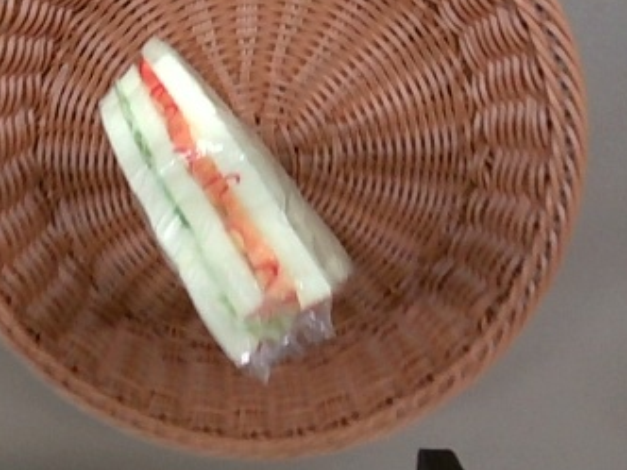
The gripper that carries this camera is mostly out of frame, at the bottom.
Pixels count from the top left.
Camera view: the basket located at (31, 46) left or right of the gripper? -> Left.
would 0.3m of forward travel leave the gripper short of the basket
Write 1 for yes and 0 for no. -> 0
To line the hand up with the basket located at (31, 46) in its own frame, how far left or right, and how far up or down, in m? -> Left 0.09m, then up 0.10m.
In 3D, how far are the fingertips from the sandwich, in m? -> ~0.13m.
